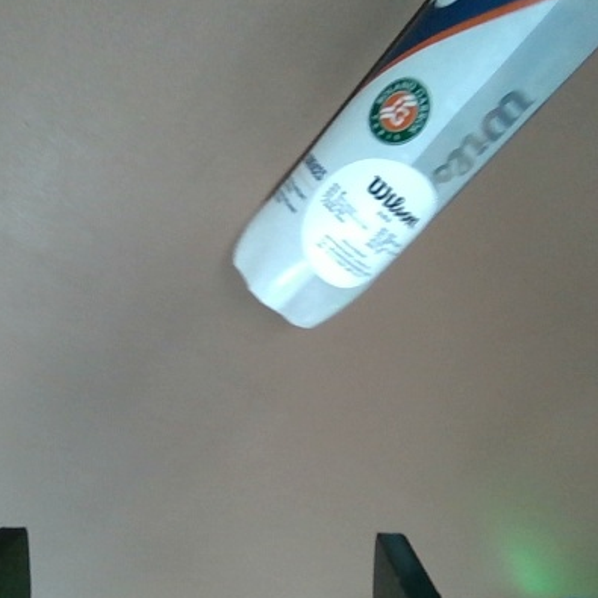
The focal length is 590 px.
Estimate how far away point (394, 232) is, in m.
0.297
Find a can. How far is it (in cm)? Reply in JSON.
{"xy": [495, 43], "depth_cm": 25.0}
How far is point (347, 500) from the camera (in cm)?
50.0
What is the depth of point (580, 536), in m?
0.521
